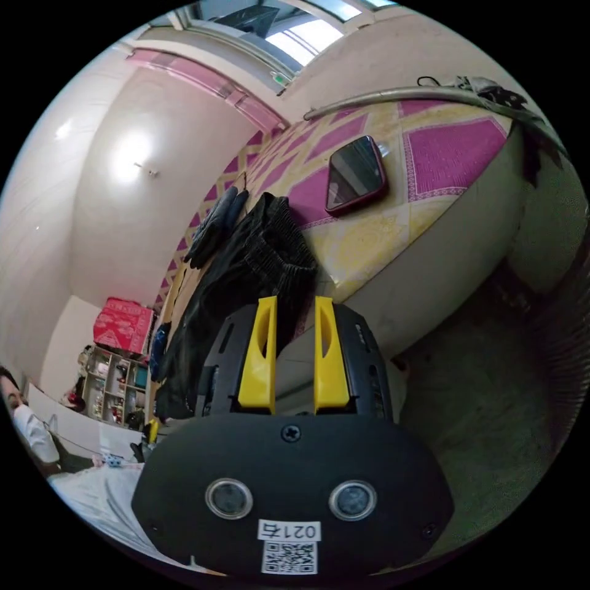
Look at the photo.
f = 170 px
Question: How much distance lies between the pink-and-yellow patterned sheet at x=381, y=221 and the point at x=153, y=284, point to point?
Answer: About 3238 millimeters.

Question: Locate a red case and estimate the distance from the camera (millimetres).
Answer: x=356, y=175, 203 millimeters

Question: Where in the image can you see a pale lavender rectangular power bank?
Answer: Not visible.

